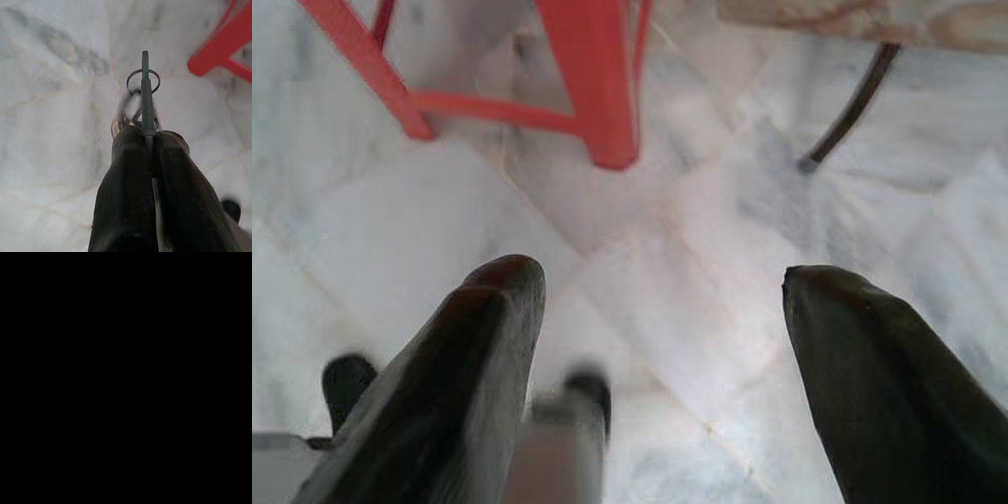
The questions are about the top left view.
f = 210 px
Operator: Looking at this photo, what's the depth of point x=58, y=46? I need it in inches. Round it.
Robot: roughly 27 inches
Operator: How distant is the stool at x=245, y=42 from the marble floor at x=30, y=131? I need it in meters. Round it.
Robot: roughly 0.63 meters
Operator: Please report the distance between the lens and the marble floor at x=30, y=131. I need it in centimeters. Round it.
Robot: roughly 65 centimeters
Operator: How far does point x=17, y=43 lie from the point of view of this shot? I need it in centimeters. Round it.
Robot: roughly 68 centimeters
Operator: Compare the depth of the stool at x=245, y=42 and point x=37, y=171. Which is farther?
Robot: point x=37, y=171
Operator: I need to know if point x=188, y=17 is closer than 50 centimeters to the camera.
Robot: no
